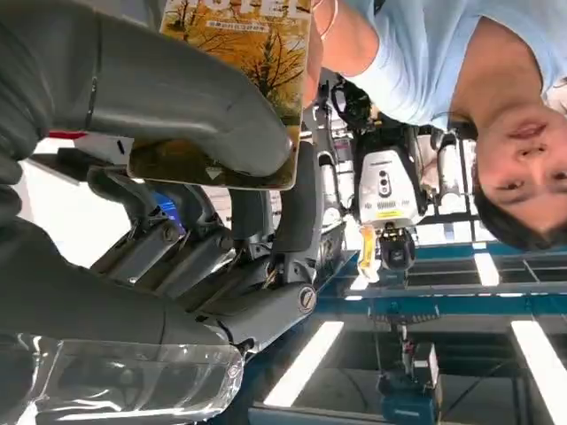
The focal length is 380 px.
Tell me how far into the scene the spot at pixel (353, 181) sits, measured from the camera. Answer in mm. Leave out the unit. 1892
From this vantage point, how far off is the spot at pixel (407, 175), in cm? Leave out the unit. 172.0
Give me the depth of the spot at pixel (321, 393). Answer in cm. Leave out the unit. 278.5
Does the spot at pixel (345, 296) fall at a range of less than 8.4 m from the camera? Yes.
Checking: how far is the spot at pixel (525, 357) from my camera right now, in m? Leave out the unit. 2.256
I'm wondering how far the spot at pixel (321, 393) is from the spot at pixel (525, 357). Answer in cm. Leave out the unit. 136.5
